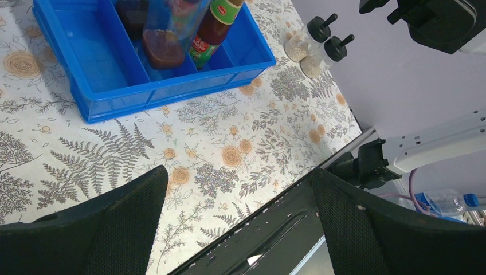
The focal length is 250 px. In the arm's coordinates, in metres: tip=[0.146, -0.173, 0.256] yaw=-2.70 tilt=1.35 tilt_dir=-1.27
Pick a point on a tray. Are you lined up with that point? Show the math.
Tray: pixel (97, 68)
Where the gripper would land, going straight down: (145, 217)
Gap right in the picture ≈ -0.107 m
Gap up in the picture ≈ 0.208 m
Picture right, in the arm's axes = (cos(yaw), sin(yaw)) = (cos(-2.70), sin(-2.70)) = (-0.904, -0.427)
Picture up, in the arm's axes = (-sin(yaw), cos(yaw)) = (0.427, -0.904)
Move = gap right × picture right + gap up × picture up = -0.107 × (-0.904, -0.427) + 0.208 × (0.427, -0.904) = (0.186, -0.142) m
New position = tip + move = (0.146, -0.173) + (0.186, -0.142) = (0.332, -0.315) m
Length of the move = √(0.186² + (-0.142)²) = 0.234 m
Lined up (within 0.02 m)? 0.234 ≥ 0.02, so no
